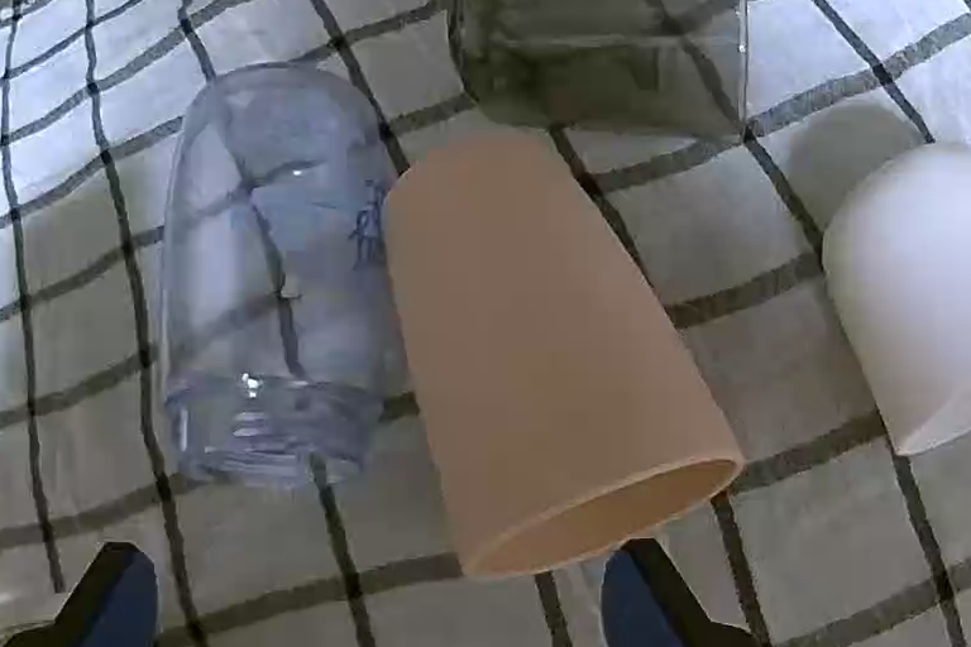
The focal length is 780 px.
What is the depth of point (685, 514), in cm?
20.9
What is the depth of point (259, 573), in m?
0.251
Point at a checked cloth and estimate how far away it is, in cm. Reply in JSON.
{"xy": [937, 619], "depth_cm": 17.1}
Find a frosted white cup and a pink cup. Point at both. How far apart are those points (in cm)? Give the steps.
Frosted white cup: pixel (956, 291), depth ≈ 14.4 cm
Pink cup: pixel (558, 354), depth ≈ 17.2 cm
Offset across the image ≈ 9.5 cm
Depth offset = 17.2 - 14.4 = 2.8 cm
Distance = √(offset across the image² + depth offset²) = √(9.5² + 2.8²) = 9.9 cm
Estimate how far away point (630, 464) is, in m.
0.154
